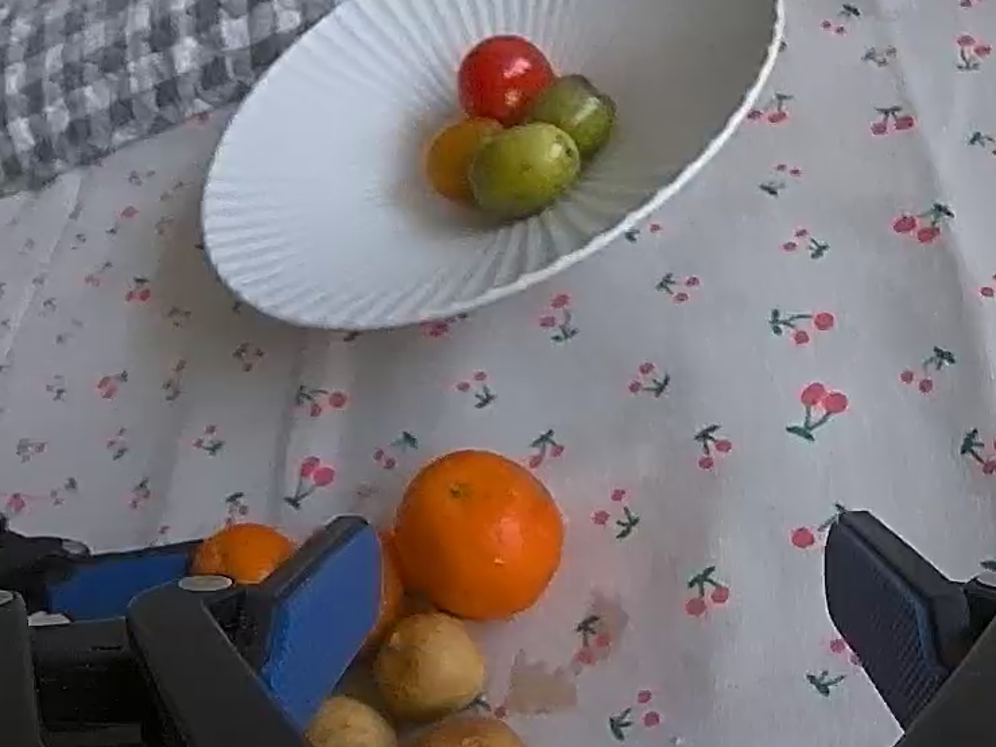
(1) the larger orange near 480,530, width
1) 123mm
2) 41mm
3) 71mm
Solution: 2
(2) Find the depth of the white ribbed bowl.
1) 643mm
2) 1205mm
3) 344mm
4) 183mm
Solution: 3
(3) Which object, the red tomato or the larger orange near 480,530, has more distance to the camera?
1) the red tomato
2) the larger orange
Solution: 1
